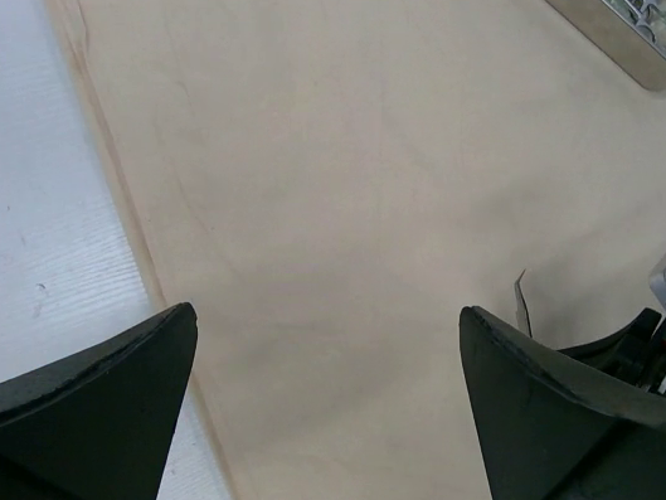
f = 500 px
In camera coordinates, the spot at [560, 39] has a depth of 45.2 cm.
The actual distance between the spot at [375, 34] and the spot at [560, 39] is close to 18.5 cm.
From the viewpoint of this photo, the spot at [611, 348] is 31.8 cm away.
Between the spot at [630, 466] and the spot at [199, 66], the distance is 36.6 cm.
